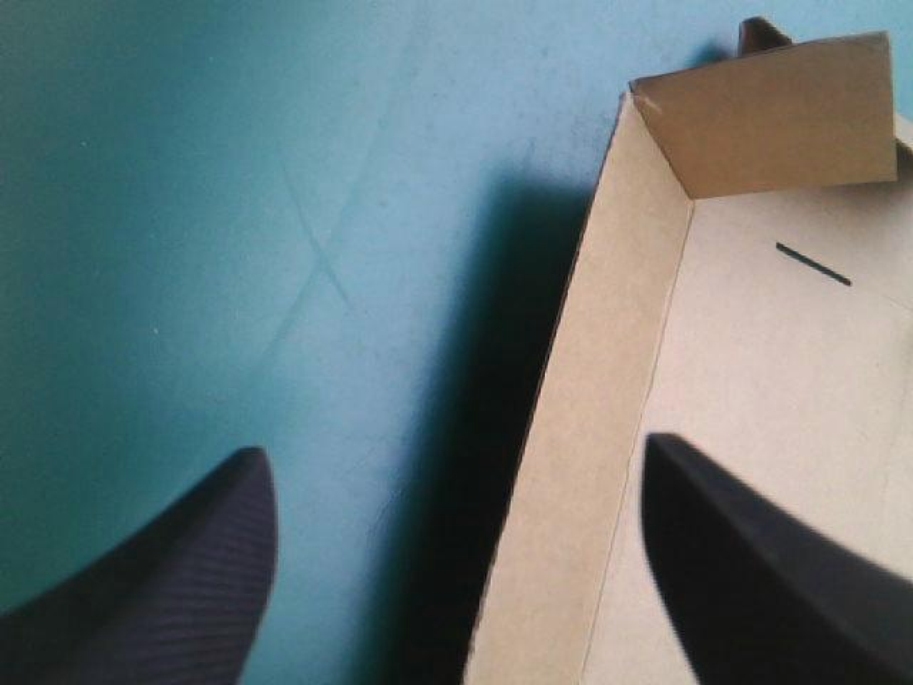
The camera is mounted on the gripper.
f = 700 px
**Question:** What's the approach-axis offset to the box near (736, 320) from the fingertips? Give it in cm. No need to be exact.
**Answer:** 23 cm

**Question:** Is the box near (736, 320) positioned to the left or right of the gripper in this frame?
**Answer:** right

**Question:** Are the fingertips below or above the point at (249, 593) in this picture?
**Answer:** above

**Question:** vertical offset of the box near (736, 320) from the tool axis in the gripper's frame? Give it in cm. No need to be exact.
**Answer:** down 6 cm

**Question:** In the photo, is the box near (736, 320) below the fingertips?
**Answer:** no

